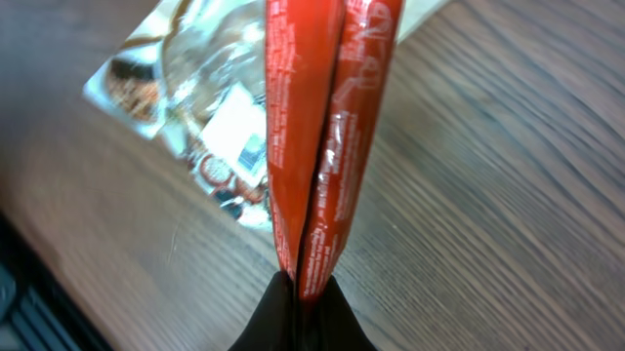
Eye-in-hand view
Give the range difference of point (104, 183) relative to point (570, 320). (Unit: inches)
4

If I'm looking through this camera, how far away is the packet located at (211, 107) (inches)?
7

